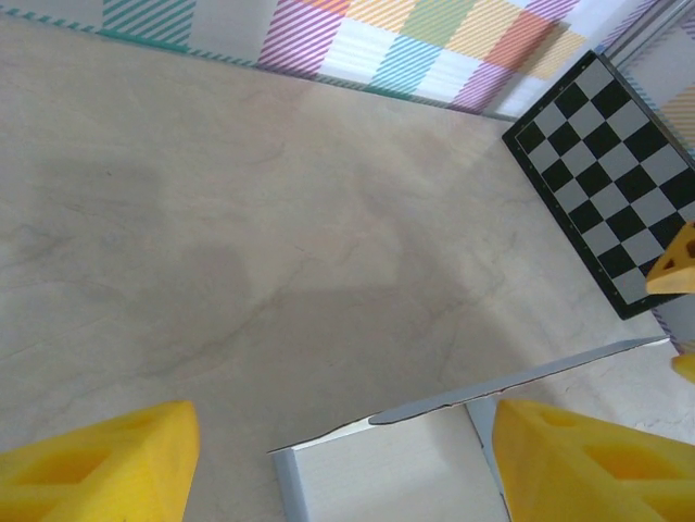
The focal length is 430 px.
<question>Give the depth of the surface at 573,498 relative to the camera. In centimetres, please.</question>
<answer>6.3</answer>
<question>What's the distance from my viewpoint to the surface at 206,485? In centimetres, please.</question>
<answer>27.4</answer>
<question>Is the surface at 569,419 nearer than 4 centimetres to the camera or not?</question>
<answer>Nope</answer>
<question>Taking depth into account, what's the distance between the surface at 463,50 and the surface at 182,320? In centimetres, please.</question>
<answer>57.1</answer>
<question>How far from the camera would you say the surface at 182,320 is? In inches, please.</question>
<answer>12.7</answer>
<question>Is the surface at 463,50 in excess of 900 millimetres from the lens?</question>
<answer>Nope</answer>
